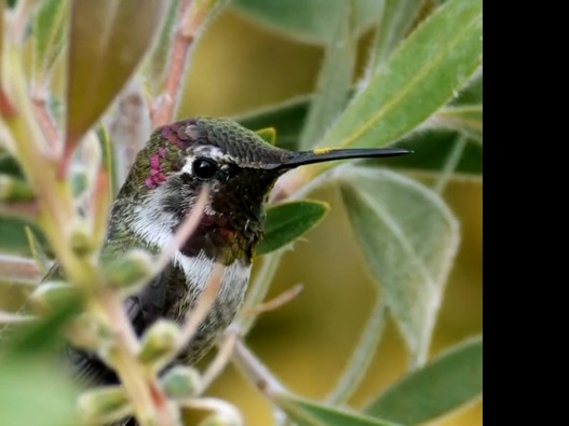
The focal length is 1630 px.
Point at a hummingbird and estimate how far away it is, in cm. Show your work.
Pixel: (213, 234)
Edge pixels: (93, 383), (255, 134)
Size in the image = √((255 − 93)² + (383 − 134)²) = 297 px
Actual size ≈ 3.9 cm
Distance = focal length × actual size ÷ size in the image = 1630 × 3.9 ÷ 297 = 21.4 cm
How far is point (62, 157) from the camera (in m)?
0.12
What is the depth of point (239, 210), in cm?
21.2
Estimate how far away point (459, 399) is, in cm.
21.9
